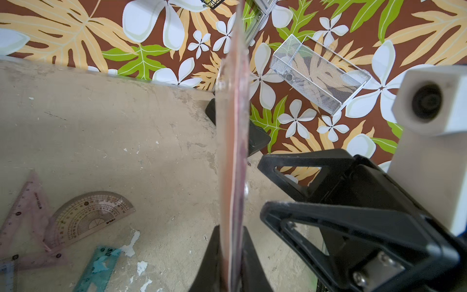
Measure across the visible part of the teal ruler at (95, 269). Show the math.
Actual size ≈ 3.1 cm
Edge pixels: (87, 265), (110, 277)
Size in pixels = √((110 - 87)² + (277 - 265)²) = 26 px
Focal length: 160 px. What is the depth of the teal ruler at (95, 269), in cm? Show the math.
Depth = focal length · actual size / size in pixels = 160 · 3.1 / 26 = 19.1 cm
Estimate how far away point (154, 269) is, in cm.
23.5
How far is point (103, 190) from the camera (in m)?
0.26
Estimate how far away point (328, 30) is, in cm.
56.1
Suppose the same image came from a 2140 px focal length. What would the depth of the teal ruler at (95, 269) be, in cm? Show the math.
Depth = focal length · actual size / size in pixels = 2140 · 3.1 / 26 = 255.2 cm
